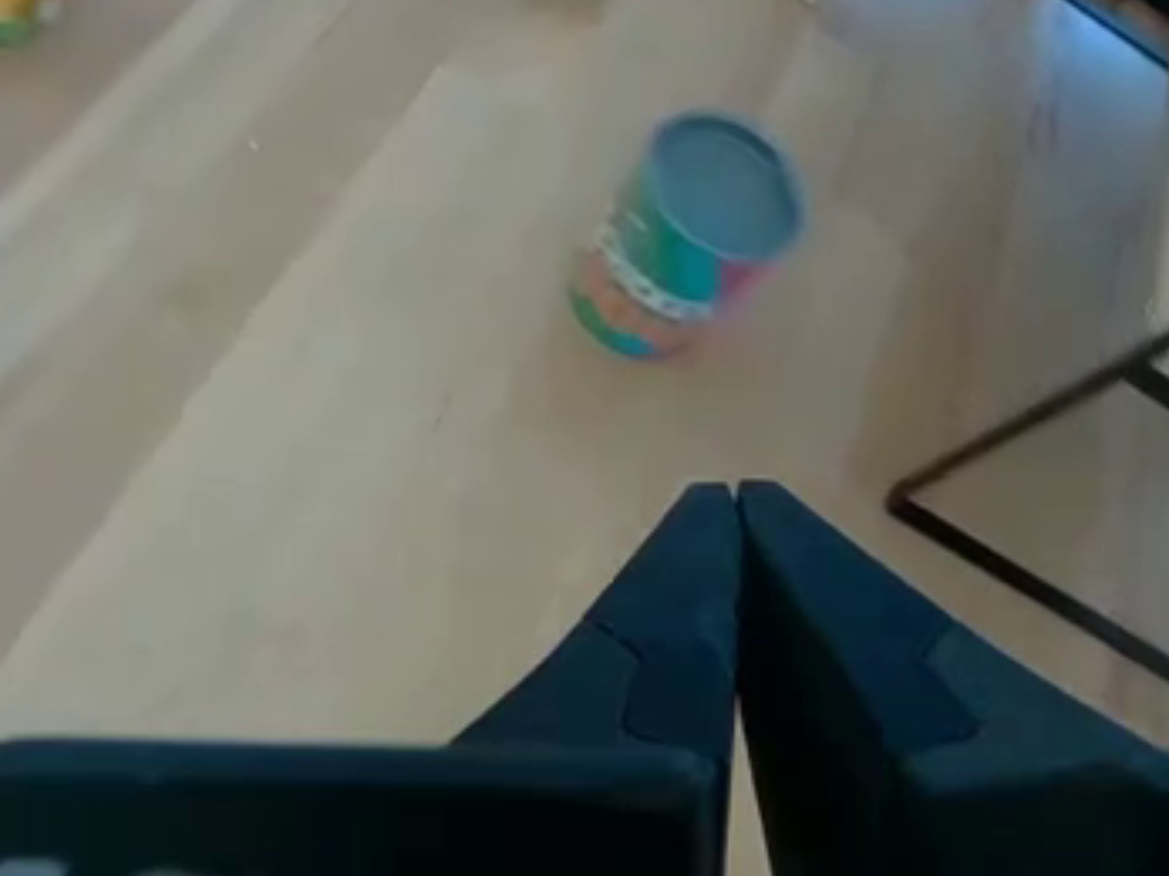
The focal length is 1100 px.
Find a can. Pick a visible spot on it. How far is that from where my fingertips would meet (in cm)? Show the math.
Where the fingertips would meet: pixel (724, 529), depth ~ 11.0 cm
Can: pixel (705, 220), depth ~ 39.2 cm
Forward = object depth - fingertip depth = 39.2 - 11.0 = 28.2 cm
Right of the fingertips ~ 2.0 cm
Down from the fingertips ~ -6.1 cm
Distance = sqrt(forward**2 + right**2 + down**2) = sqrt(28.2**2 + 2.0**2 + (-6.1)**2) = 28.9 cm
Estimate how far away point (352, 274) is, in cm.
41.7
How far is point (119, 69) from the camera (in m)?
0.418
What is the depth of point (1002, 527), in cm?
48.2
